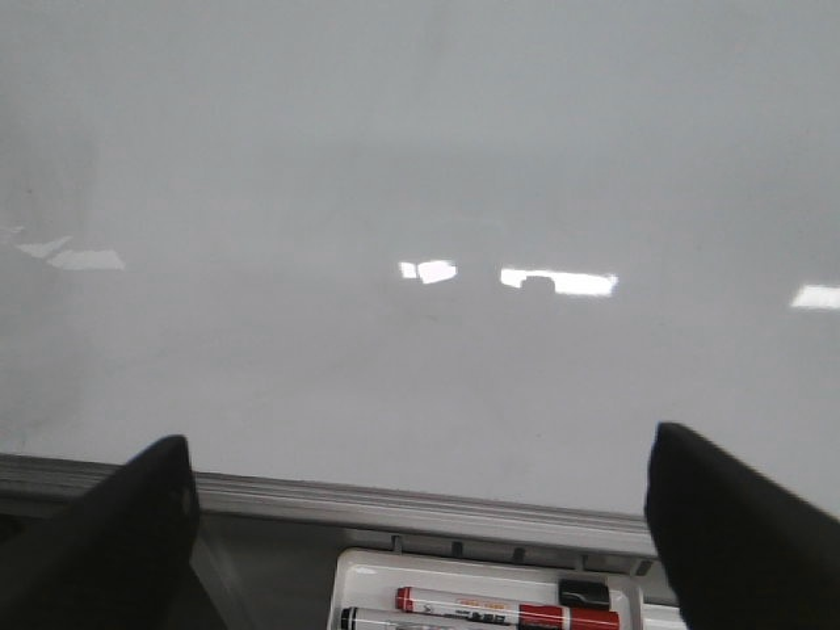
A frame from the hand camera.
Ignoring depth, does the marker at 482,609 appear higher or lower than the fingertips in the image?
Lower
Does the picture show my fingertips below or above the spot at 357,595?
Above
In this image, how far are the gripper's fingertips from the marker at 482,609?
About 13.6 in
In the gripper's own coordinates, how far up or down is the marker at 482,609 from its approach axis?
10.3 in down
